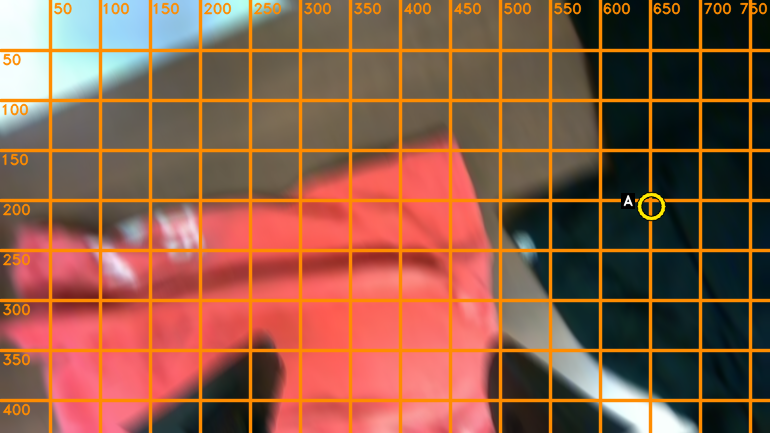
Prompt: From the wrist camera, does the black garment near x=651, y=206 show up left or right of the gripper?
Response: right

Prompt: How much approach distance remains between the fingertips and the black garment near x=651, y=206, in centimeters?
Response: 26 centimeters

